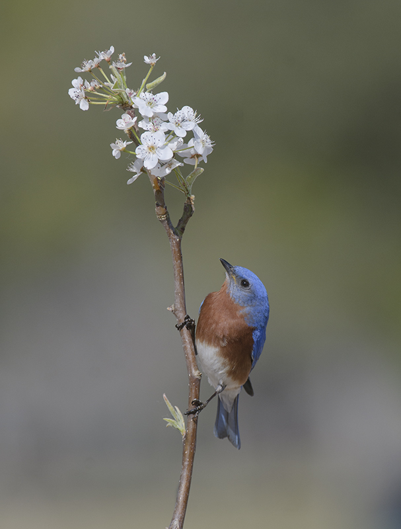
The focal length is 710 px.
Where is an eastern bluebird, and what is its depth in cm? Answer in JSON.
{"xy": [230, 344], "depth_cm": 61.6}
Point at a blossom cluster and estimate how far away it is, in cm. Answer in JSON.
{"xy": [145, 119], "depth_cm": 44.7}
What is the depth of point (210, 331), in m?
0.621
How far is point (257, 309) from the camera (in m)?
0.621
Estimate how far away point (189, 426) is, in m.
0.465
